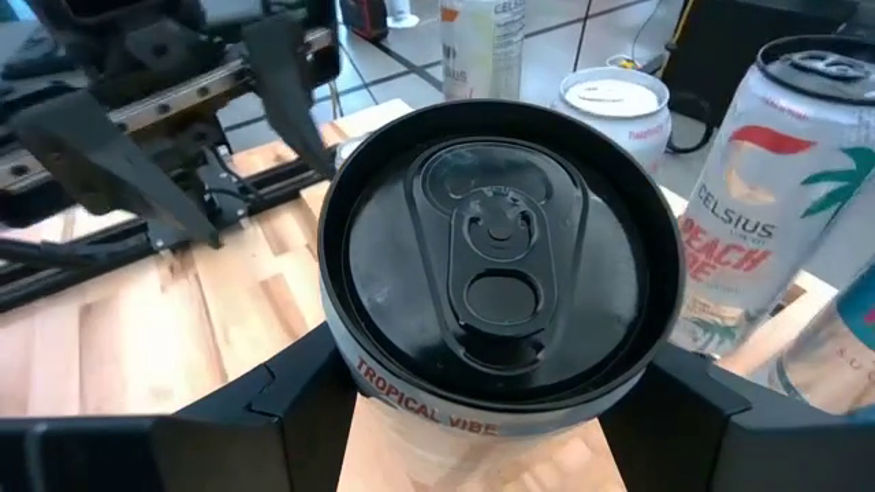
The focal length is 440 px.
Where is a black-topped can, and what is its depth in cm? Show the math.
Position in the image: (502, 265)
Opposite edges: (320, 267), (681, 267)
Size in pixels = 681 - 320 = 361 px
Physical size ≈ 6.1 cm
Depth = focal length · physical size / size in pixels = 440 · 6.1 / 361 = 7.4 cm
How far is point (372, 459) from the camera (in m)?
0.39
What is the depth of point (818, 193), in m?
0.17
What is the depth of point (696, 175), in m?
2.03
